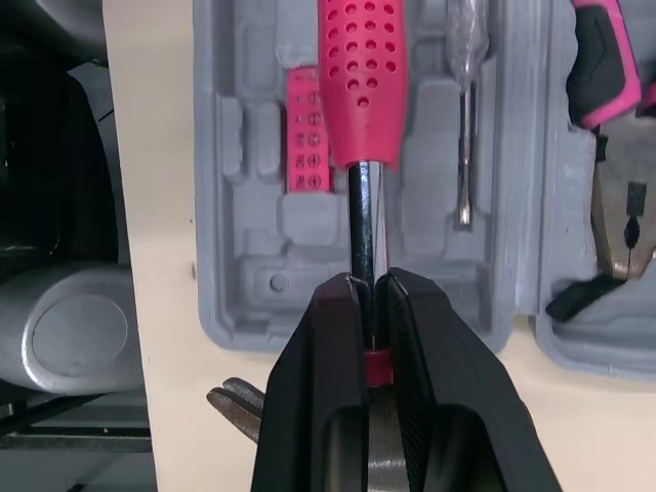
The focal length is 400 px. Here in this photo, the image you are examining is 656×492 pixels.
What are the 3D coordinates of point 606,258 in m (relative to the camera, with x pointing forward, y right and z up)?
(0.141, 0.100, -0.003)

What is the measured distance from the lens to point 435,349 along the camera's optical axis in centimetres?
6.5

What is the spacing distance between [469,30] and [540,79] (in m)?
0.030

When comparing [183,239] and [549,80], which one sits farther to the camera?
[183,239]

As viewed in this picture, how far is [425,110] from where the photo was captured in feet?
0.483

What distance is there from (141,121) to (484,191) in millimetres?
151

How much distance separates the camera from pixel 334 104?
9.7 cm

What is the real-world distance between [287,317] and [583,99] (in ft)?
0.447

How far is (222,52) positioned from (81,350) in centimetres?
21.1

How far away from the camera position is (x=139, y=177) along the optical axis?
18.2cm

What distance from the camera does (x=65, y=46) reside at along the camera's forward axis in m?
0.286

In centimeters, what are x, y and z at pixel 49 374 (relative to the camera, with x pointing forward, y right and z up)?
(25.1, -17.6, -7.9)

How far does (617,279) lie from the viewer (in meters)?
0.141

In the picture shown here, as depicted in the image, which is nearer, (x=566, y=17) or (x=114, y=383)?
(x=566, y=17)

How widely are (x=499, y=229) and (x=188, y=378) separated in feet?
0.496

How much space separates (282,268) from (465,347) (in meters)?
0.112

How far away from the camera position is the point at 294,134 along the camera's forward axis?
0.497ft

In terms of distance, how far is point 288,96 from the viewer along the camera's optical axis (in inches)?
5.94

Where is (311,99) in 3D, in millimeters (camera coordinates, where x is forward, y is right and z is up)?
(149, -6, 56)

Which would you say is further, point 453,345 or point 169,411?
point 169,411

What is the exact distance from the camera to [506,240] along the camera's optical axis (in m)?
0.143

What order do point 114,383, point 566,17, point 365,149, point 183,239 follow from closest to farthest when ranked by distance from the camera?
1. point 365,149
2. point 566,17
3. point 183,239
4. point 114,383

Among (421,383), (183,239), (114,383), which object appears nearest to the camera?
(421,383)
